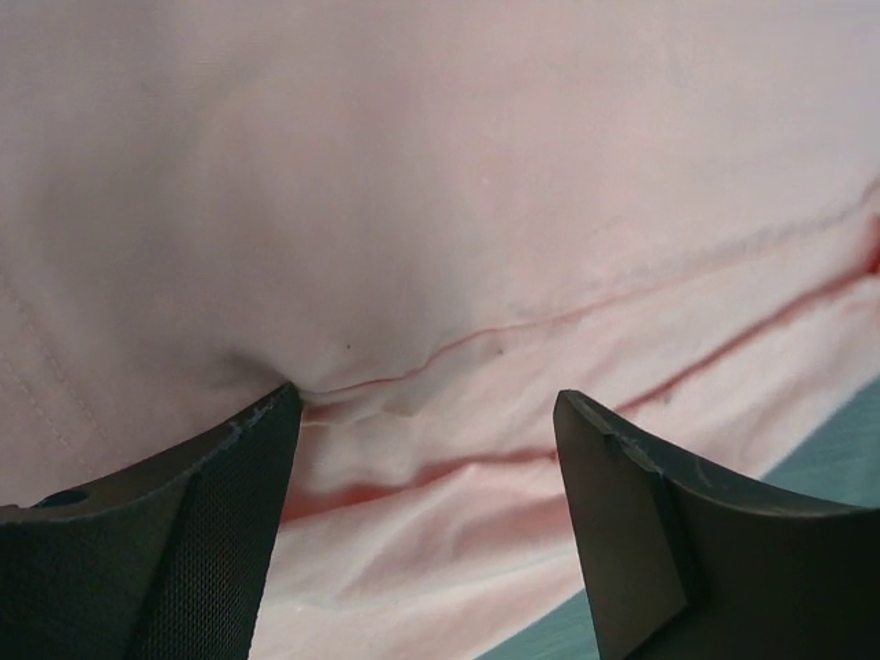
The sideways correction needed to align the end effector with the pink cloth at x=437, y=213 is 0.3 cm right.
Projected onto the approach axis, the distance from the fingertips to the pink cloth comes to 4.7 cm.
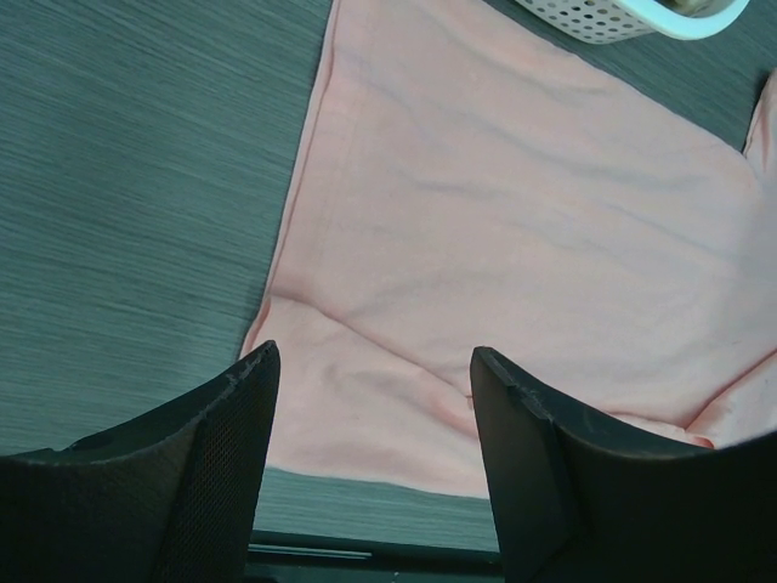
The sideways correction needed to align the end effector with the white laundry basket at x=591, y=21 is 14.1 cm right.
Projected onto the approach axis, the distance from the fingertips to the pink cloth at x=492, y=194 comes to 19.3 cm.
